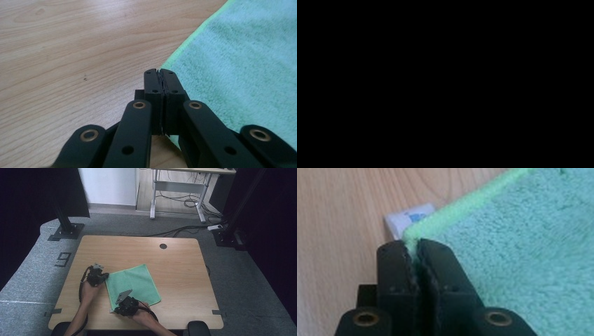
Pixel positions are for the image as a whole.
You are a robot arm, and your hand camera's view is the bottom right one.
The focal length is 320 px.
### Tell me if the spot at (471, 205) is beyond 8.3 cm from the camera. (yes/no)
yes

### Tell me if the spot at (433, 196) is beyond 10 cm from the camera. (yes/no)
yes

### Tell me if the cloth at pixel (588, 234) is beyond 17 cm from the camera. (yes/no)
no

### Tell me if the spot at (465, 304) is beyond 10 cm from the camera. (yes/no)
no

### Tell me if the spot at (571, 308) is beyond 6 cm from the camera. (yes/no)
yes

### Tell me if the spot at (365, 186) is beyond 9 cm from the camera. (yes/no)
yes

